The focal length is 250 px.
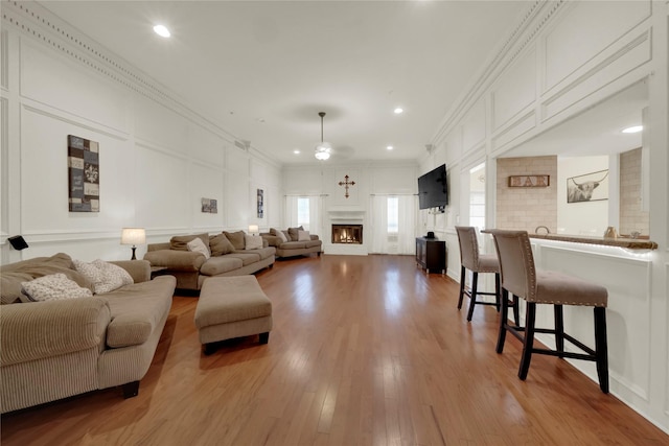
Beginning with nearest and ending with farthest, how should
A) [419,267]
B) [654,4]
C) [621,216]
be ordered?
[654,4] → [621,216] → [419,267]

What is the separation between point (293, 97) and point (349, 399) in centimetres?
411

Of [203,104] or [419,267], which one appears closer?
[203,104]

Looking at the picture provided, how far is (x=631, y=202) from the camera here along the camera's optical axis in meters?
3.29

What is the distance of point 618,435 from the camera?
1.31 metres

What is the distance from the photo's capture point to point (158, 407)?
1.50 m

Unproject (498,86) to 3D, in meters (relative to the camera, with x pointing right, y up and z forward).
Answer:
(2.04, 1.71, 3.13)

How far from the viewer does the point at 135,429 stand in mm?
1339

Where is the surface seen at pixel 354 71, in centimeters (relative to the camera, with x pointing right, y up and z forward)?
(27, 202, 336)

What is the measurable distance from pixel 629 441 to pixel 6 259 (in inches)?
183

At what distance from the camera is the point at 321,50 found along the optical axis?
294cm

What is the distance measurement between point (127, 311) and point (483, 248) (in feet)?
13.2

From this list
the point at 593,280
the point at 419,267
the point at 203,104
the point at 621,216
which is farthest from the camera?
the point at 419,267

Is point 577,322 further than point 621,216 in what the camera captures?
No

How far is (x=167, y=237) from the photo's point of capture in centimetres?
417

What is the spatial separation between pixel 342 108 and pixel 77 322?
14.1 feet

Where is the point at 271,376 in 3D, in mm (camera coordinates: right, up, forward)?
(-452, -1099, 1800)

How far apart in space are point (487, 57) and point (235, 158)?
17.4 ft

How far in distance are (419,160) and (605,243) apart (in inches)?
270

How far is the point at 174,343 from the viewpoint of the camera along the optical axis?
2.30 metres

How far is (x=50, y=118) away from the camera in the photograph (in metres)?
2.61

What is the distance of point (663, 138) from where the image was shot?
1.37m

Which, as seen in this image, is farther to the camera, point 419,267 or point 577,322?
point 419,267
